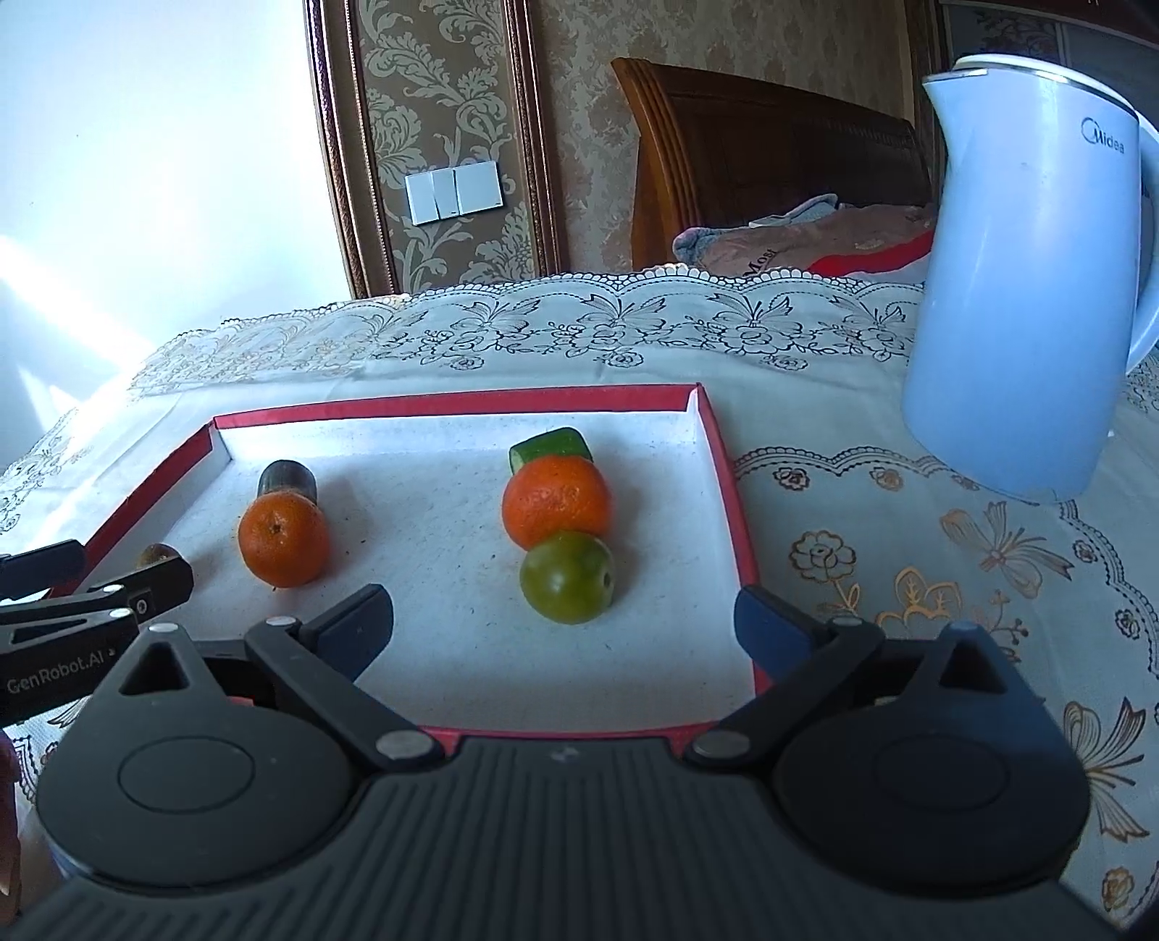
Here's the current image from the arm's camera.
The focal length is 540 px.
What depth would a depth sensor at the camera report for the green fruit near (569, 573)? Approx. 18.1 centimetres.
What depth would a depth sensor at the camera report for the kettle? Approx. 20.9 centimetres.
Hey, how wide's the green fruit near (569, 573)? Approx. 3.4 centimetres.
